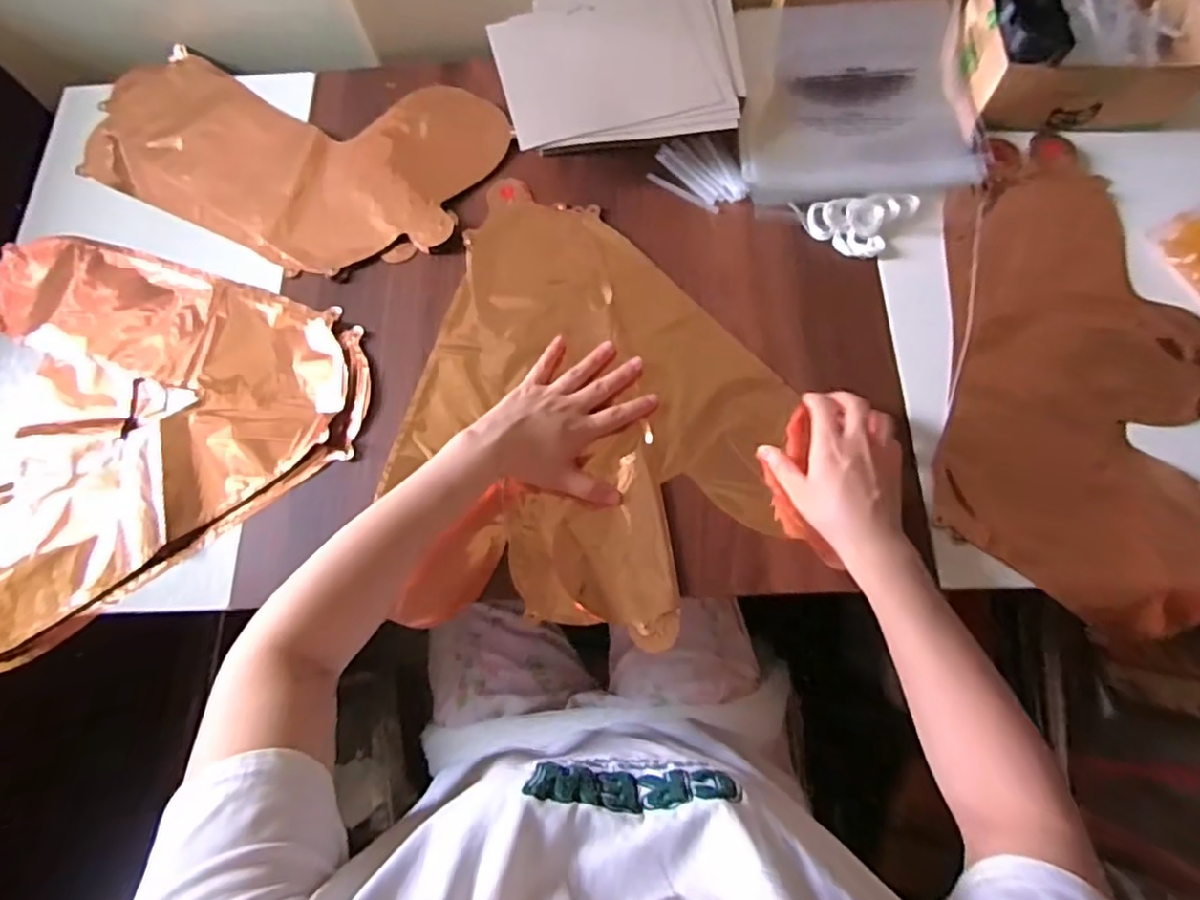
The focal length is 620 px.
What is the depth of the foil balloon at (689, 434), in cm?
54.5
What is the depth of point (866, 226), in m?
0.572
